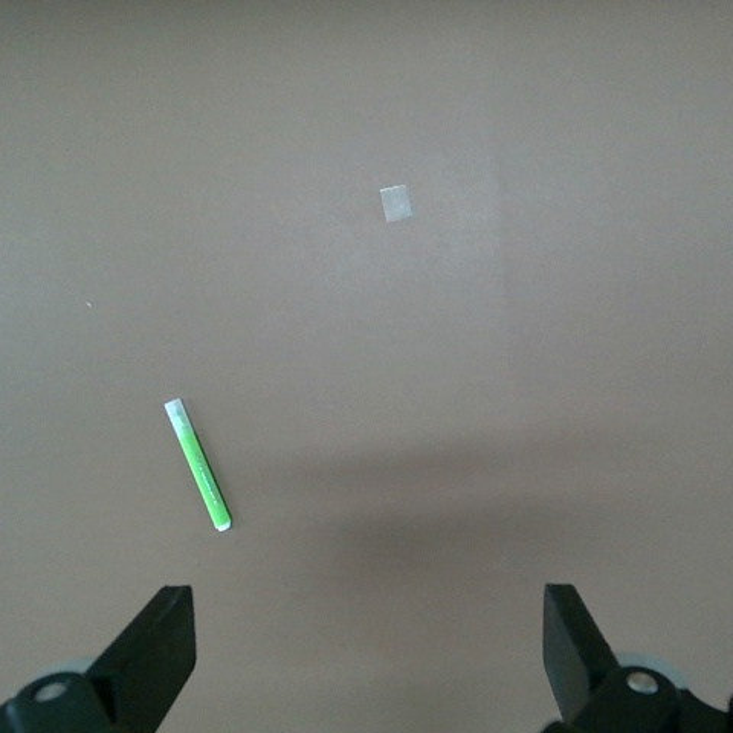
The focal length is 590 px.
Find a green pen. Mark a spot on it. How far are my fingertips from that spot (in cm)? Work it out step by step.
Where the fingertips would meet: at (370, 597), depth ~ 16.4 cm
Green pen: at (191, 446), depth ~ 55.9 cm
Forward = object depth - fingertip depth = 55.9 - 16.4 = 39.5 cm
Right of the fingertips ~ -19.4 cm
Down from the fingertips ~ 0.7 cm
Straight-line distance = sqrt(forward**2 + right**2 + down**2) = sqrt(39.5**2 + (-19.4)**2 + 0.7**2) = 44.0 cm
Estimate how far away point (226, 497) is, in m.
0.566
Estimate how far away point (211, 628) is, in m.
0.579
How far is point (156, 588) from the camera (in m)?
0.578
